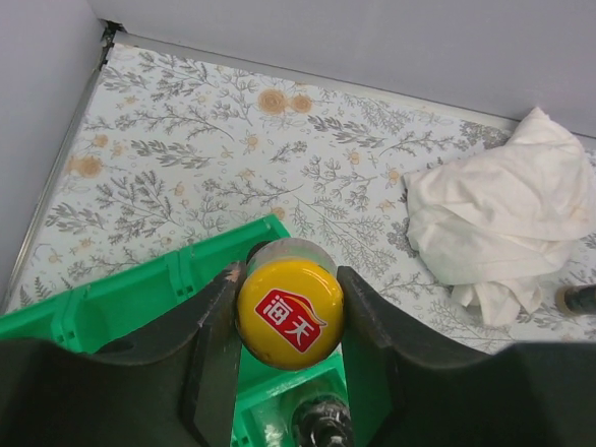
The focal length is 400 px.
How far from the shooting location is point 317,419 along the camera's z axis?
34.1 centimetres

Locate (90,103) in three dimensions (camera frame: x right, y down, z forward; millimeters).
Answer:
(-282, -163, 535)

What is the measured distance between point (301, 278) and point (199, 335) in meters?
0.037

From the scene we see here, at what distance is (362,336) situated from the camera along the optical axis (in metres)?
0.089

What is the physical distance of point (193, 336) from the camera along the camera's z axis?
3.19 inches

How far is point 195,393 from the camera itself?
0.243 feet

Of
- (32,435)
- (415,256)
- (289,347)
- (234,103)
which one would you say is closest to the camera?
(32,435)

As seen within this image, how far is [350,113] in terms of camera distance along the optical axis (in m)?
0.557

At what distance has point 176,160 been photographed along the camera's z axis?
1.710 feet

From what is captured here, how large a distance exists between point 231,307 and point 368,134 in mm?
477

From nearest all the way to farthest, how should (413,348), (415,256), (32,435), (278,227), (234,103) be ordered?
(32,435), (413,348), (278,227), (415,256), (234,103)

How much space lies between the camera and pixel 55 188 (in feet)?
1.651

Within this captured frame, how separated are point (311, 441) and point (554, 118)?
1.806 ft

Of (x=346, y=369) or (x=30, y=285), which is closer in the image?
(x=346, y=369)

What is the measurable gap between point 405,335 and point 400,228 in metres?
0.452

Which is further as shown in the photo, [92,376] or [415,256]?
[415,256]

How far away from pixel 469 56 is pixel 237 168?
32.6cm

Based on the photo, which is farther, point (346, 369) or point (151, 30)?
point (151, 30)

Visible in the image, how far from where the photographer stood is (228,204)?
51.0 cm

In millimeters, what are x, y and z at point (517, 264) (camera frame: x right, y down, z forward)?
(249, 47, 451)

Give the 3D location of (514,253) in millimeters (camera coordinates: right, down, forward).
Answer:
(246, 34, 453)

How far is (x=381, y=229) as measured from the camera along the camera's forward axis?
51.6cm
